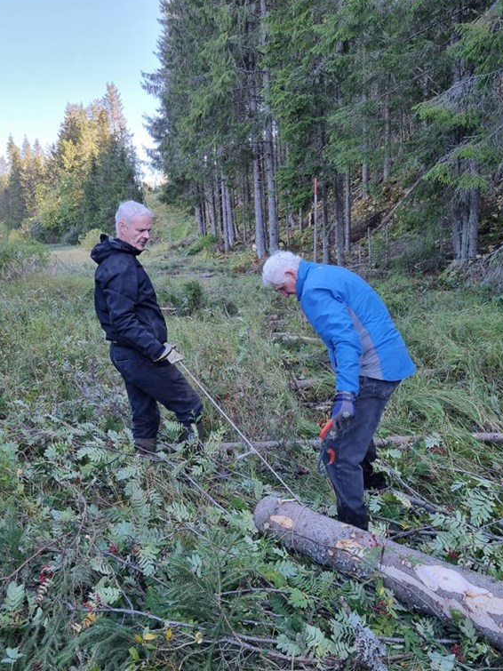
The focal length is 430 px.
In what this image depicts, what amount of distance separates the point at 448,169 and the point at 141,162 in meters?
24.5

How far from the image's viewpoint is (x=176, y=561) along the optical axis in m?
2.03

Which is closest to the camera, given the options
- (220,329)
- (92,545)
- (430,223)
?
(92,545)

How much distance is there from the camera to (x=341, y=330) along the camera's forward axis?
94.7 inches

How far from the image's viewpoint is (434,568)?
2.12 m

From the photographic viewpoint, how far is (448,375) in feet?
14.9

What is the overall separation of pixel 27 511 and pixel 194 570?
4.67 ft

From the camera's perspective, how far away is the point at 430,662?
187 cm

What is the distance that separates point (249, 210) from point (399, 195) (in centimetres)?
986

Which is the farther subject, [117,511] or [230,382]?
[230,382]

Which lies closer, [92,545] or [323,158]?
[92,545]

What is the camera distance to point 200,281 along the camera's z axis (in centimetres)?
1231

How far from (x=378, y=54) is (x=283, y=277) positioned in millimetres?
7505

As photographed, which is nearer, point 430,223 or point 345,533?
point 345,533

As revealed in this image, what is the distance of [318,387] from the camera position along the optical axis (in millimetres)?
4755

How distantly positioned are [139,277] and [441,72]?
798cm

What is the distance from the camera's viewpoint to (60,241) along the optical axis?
4773cm

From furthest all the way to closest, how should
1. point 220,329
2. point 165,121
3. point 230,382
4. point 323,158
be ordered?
point 165,121 → point 323,158 → point 220,329 → point 230,382

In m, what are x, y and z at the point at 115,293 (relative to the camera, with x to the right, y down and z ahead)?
(-0.98, -0.30, 3.07)

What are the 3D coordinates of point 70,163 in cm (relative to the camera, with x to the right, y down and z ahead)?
(-2152, -2041, 5117)

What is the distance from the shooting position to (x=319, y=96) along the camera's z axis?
10554mm

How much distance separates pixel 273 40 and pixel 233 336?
10.2 m

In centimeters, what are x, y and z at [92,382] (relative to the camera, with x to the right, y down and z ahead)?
(-170, 50, 459)
